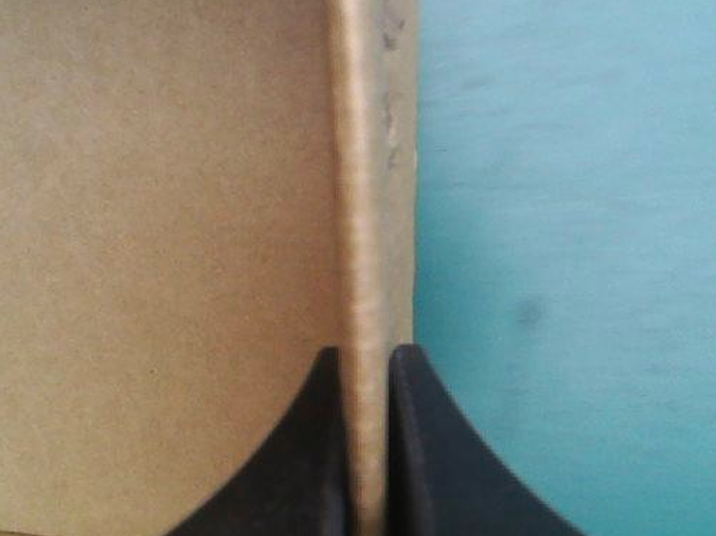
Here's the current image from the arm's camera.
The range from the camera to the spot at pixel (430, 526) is 7 cm.
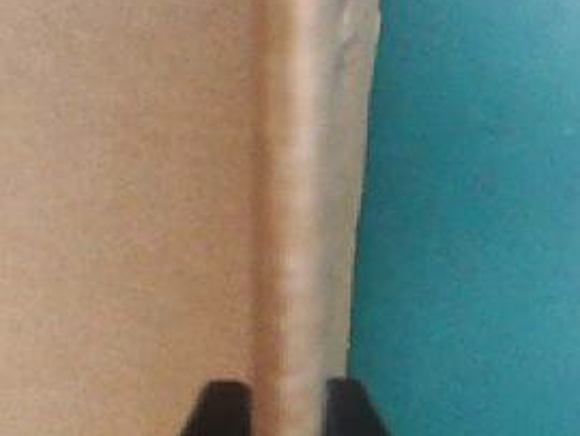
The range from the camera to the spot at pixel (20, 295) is 19 cm.
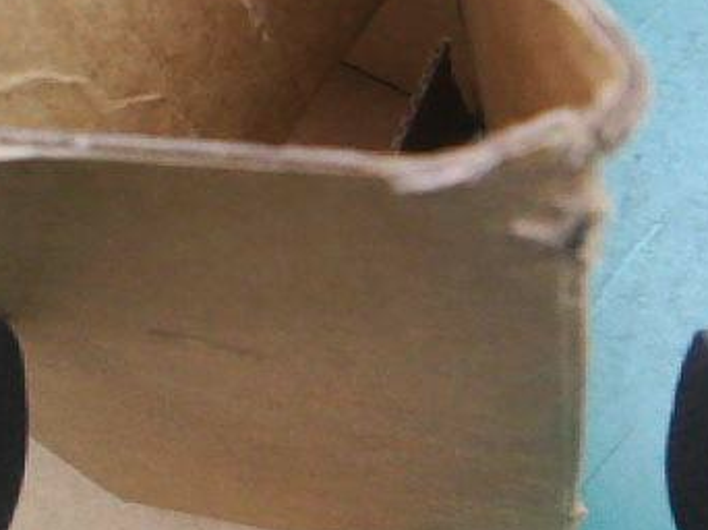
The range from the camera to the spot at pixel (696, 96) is 26 cm.
